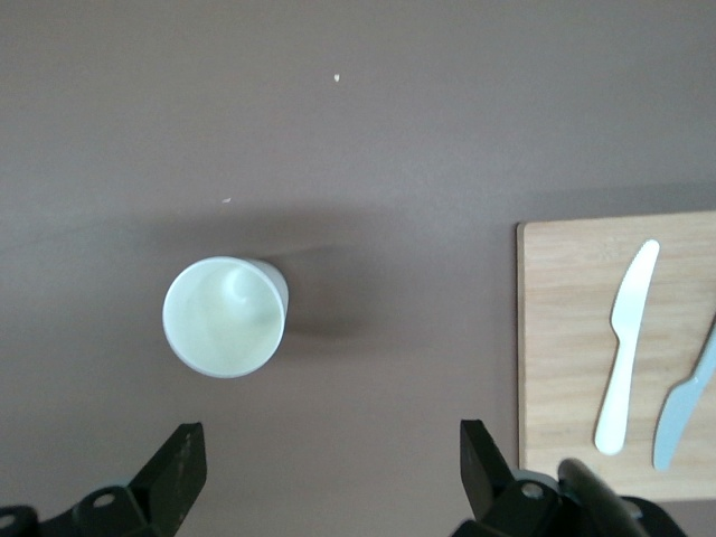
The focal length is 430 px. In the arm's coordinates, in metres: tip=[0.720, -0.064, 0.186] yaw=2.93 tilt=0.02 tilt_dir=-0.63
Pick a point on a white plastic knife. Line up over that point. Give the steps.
White plastic knife: at (624, 348)
Going straight down, the gripper lands at: (348, 318)
Gap right in the picture ≈ 0.219 m
Gap up in the picture ≈ -0.025 m
Picture right, in the arm's axes = (cos(yaw), sin(yaw)) = (cos(2.93), sin(2.93)) = (-0.978, 0.210)
Picture up, in the arm's axes = (-sin(yaw), cos(yaw)) = (-0.210, -0.978)
Move = gap right × picture right + gap up × picture up = 0.219 × (-0.978, 0.210) + (-0.025) × (-0.210, -0.978) = (-0.209, 0.070) m
New position = tip + move = (0.720, -0.064) + (-0.209, 0.070) = (0.511, 0.006) m
Length of the move = √((-0.209)² + 0.070²) = 0.220 m
Lined up already (within 0.02 m)? 0.220 ≥ 0.02, so no
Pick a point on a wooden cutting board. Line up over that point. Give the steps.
Wooden cutting board: at (559, 337)
Going straight down, the gripper lands at: (348, 318)
Gap right in the picture ≈ 0.167 m
Gap up in the picture ≈ -0.015 m
Picture right, in the arm's axes = (cos(yaw), sin(yaw)) = (cos(2.93), sin(2.93)) = (-0.978, 0.210)
Picture up, in the arm's axes = (-sin(yaw), cos(yaw)) = (-0.210, -0.978)
Move = gap right × picture right + gap up × picture up = 0.167 × (-0.978, 0.210) + (-0.015) × (-0.210, -0.978) = (-0.160, 0.050) m
New position = tip + move = (0.720, -0.064) + (-0.160, 0.050) = (0.560, -0.014) m
Length of the move = √((-0.160)² + 0.050²) = 0.168 m
Lined up already (within 0.02 m)? 0.168 ≥ 0.02, so no
